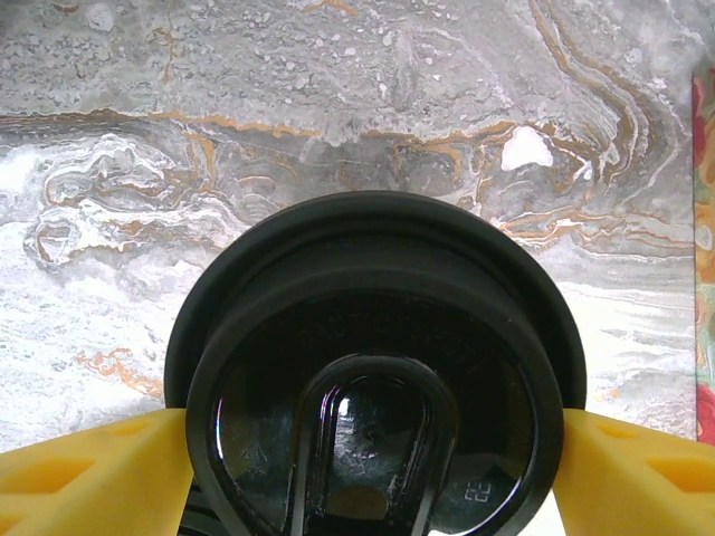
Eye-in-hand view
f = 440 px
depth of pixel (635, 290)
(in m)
0.199 m, roughly.
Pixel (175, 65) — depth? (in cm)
Roughly 17.7 cm.
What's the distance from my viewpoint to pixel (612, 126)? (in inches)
I'd estimate 7.1 in.
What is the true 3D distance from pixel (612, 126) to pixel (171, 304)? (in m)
I get 0.209 m.
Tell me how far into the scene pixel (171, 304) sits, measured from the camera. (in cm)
Its depth is about 20.5 cm.
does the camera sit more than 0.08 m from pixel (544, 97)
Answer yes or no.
Yes.
